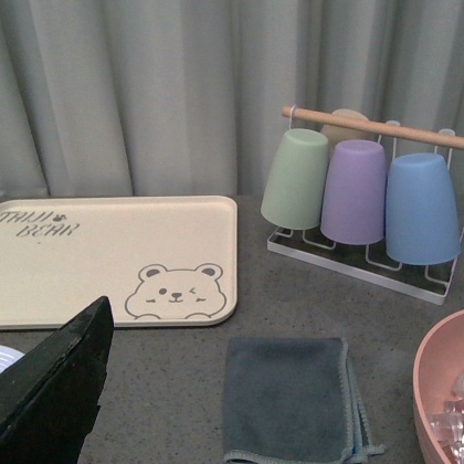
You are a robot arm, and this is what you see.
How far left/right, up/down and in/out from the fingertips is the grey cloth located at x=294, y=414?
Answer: right by 32 mm, down by 272 mm and forward by 162 mm
